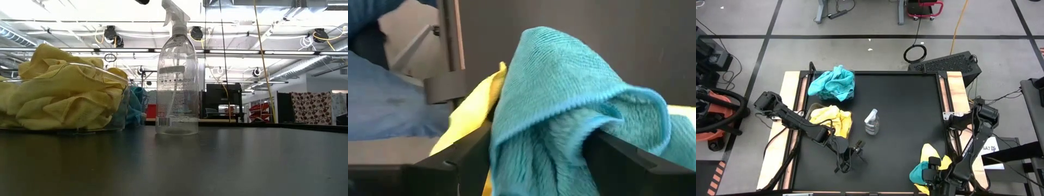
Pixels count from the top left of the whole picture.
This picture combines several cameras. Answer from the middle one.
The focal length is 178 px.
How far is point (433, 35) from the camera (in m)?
1.024
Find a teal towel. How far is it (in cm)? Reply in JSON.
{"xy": [566, 109], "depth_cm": 8.1}
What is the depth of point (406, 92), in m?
0.465
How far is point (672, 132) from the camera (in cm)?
9.6
